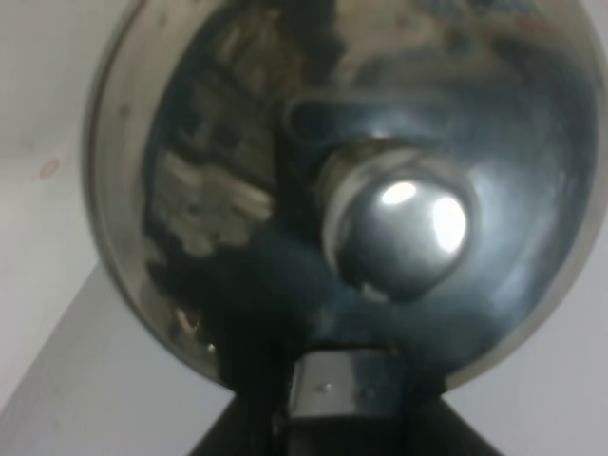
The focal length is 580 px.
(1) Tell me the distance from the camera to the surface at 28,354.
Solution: Around 37 centimeters.
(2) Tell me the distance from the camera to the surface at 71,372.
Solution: Around 40 centimeters.
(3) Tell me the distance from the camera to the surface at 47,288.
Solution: Around 32 centimeters.
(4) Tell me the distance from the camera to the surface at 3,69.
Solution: Around 18 centimeters.
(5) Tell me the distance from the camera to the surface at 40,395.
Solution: Around 41 centimeters.
